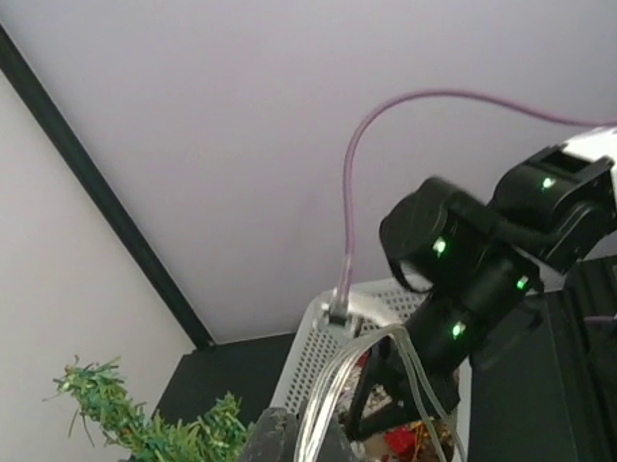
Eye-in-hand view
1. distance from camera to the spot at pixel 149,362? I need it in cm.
about 100.1 centimeters
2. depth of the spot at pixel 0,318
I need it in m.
about 0.745 meters
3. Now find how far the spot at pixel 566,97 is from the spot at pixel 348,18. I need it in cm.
about 31.3 centimeters
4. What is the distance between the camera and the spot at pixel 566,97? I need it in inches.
about 28.6 inches
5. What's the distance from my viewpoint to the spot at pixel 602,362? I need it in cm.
about 54.8 centimeters
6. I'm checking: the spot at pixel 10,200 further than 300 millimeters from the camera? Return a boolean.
true
